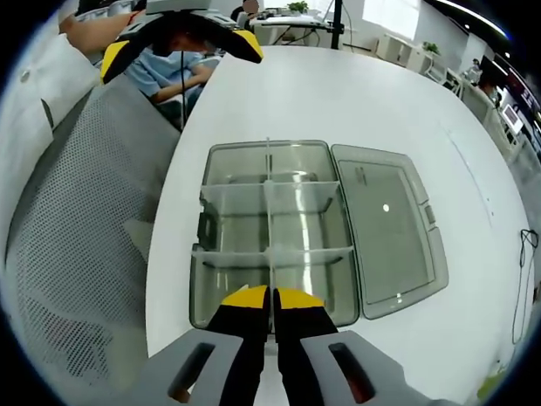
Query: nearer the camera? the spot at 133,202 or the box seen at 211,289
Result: The box seen at 211,289
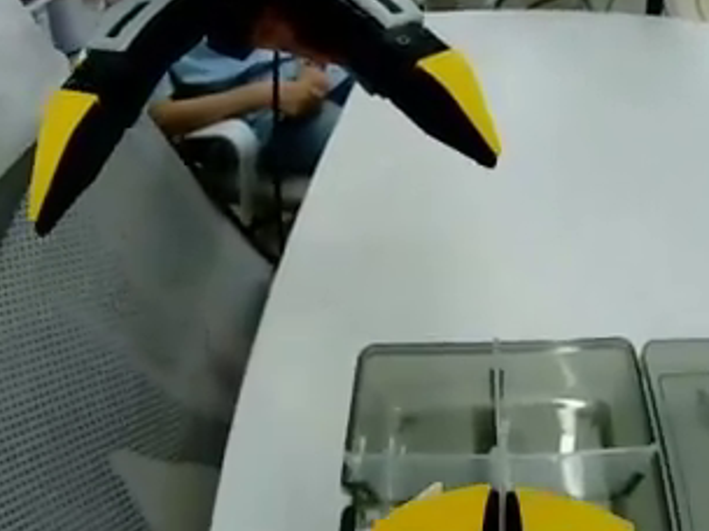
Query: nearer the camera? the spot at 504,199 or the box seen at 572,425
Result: The box seen at 572,425
